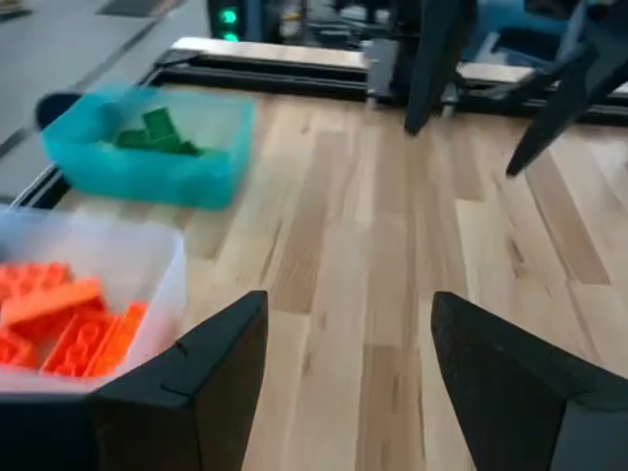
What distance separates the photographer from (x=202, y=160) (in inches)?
15.37

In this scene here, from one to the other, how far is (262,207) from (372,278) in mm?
139

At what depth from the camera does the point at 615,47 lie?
18.2cm

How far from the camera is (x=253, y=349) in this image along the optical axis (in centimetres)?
8.8

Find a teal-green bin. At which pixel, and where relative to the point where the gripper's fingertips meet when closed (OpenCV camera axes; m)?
[145,177], offset (-0.174, -0.076, 0.302)

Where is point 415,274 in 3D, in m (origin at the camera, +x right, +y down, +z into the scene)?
(0.091, 0.035, 0.380)

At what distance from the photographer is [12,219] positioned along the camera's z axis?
13.06 inches

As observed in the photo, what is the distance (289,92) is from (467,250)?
1.165 ft

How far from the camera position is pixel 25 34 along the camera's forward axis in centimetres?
290.6

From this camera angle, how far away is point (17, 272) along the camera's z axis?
1.083ft

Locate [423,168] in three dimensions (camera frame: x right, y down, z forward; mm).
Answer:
(128, -79, 495)

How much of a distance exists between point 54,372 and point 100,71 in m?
2.718

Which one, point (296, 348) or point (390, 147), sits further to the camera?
point (390, 147)

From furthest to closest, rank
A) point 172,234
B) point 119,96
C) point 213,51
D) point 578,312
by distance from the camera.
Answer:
point 213,51, point 119,96, point 578,312, point 172,234

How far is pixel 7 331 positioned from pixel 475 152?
0.503 metres

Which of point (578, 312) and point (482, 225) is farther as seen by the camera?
point (482, 225)

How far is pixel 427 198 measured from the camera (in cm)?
45.5

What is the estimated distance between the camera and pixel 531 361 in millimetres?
69
